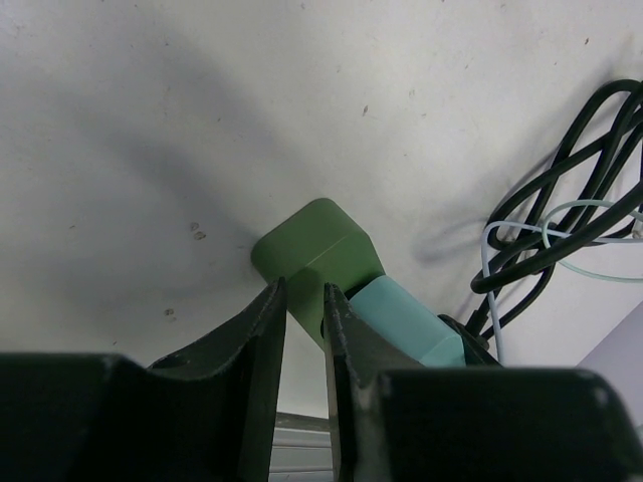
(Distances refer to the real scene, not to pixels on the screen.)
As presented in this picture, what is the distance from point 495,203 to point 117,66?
221 mm

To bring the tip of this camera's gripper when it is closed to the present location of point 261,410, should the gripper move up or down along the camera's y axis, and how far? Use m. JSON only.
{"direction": "down", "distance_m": 0.018}

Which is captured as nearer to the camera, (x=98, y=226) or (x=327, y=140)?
(x=98, y=226)

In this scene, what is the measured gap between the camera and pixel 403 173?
0.193m

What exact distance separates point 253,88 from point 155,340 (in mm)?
115

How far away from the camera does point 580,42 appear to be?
20.5 centimetres

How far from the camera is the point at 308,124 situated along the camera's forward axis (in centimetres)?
15.2

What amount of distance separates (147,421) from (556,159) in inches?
11.09

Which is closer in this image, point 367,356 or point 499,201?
point 367,356

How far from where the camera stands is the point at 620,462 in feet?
0.093

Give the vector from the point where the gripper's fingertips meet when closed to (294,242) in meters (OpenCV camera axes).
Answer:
(-0.004, -0.018, 0.014)

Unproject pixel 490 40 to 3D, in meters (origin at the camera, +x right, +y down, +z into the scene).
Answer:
(0.077, -0.091, 0.175)

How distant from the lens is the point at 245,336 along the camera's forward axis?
3.53 inches

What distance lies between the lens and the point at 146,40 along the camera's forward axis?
0.112 meters

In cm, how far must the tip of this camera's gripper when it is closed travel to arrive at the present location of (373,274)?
3.7

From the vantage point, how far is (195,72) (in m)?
0.123

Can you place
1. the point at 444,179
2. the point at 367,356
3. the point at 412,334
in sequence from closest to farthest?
the point at 367,356 < the point at 412,334 < the point at 444,179

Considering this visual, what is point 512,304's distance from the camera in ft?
1.162

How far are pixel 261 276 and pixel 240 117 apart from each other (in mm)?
70

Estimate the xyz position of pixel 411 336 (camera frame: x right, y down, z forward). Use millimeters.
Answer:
(34, 35, 145)

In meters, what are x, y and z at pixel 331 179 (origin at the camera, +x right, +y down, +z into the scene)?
(0.005, -0.028, 0.173)

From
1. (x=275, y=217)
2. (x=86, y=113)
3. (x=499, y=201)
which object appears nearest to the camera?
(x=86, y=113)

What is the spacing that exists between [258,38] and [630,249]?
50.2 cm

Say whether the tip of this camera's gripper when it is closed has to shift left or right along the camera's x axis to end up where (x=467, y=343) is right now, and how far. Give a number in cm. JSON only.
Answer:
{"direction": "right", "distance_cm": 6.6}

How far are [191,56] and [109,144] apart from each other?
3.7 centimetres

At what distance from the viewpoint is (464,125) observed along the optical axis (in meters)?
0.196

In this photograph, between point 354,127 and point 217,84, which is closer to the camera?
point 217,84
